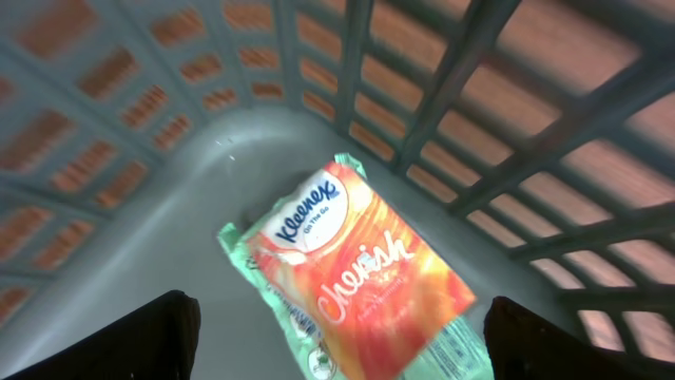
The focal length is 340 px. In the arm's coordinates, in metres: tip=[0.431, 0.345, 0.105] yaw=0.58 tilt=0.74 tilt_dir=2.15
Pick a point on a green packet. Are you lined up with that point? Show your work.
Green packet: pixel (454, 359)
Where the gripper would land if it went straight down: (335, 308)
Gap right in the picture ≈ 0.047 m
Gap up in the picture ≈ -0.020 m
Picture right, in the arm's axes = (cos(yaw), sin(yaw)) = (cos(0.58), sin(0.58)) = (0.836, 0.548)
Picture up, in the arm's axes = (-sin(yaw), cos(yaw)) = (-0.548, 0.836)
Move = gap right * picture right + gap up * picture up = 0.047 * (0.836, 0.548) + (-0.020) * (-0.548, 0.836) = (0.050, 0.009) m
New position = tip + move = (0.431, 0.345) + (0.050, 0.009) = (0.481, 0.354) m
Length of the move = sqrt(0.050^2 + 0.009^2) = 0.051 m
Lined up (within 0.02 m)? 0.051 >= 0.02, so no
